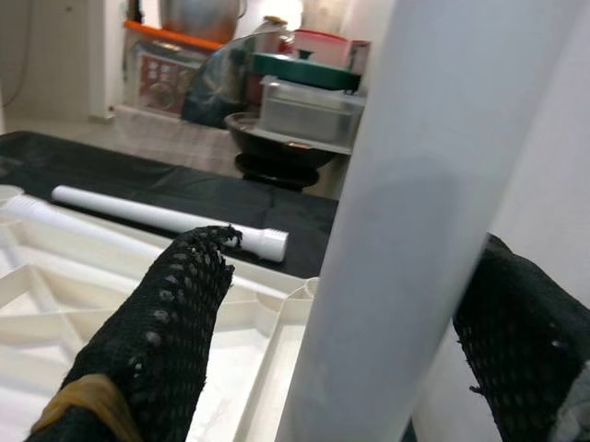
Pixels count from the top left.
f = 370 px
1. Which of these is closer to the viewer: the point at (285, 105) or the point at (444, 138)?
the point at (444, 138)
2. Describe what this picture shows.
A thick white tube stands upright between two black, textured gripper fingers, over a white ribbed plastic piece and a black cloth with another white tube lying on it, with containers and cookware in the background.
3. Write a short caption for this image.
Gripper around an upright white tube
4. Depth of the point @ (416, 213) from the viewer (cm)?
~6.5 cm
